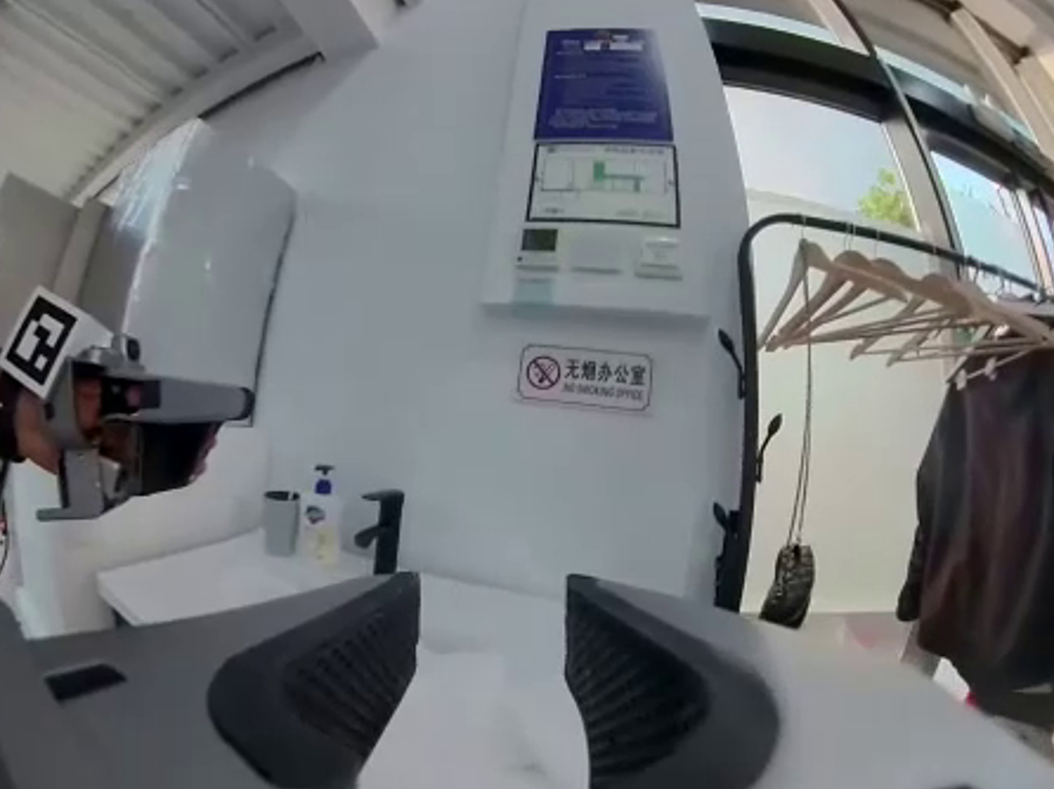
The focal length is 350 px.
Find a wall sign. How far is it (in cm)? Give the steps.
Position in the image: (591, 379)
Edge pixels: (518, 372), (650, 384)
Span in pixels = √((650 − 518)² + (384 − 372)²) = 133 px
Physical span ≈ 24.6 cm
Distance from the camera = focal length × physical span ÷ span in pixels = 350 × 24.6 ÷ 133 = 64.7 cm
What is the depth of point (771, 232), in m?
0.53
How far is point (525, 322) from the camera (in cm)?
68.7
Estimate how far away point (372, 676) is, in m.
0.07
